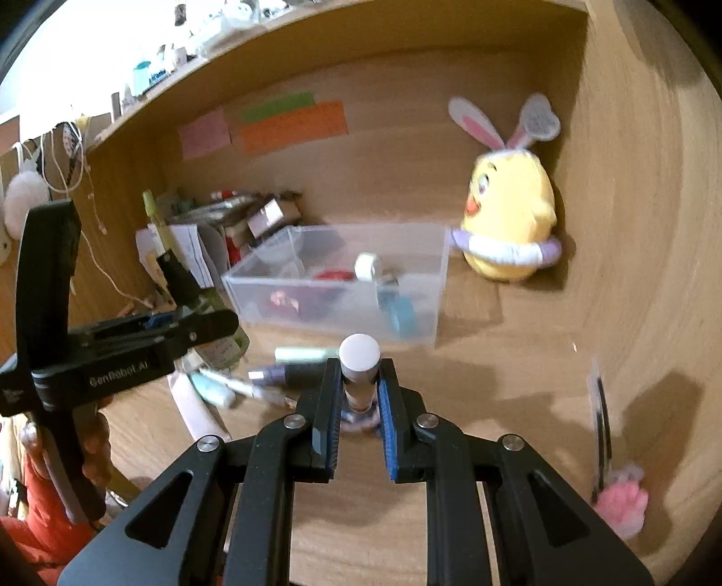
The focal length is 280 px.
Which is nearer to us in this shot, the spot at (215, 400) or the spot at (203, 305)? The spot at (203, 305).
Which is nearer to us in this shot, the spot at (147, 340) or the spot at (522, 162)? The spot at (147, 340).
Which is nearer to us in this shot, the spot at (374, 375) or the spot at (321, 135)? The spot at (374, 375).
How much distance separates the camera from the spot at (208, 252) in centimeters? 42.6 centimeters.
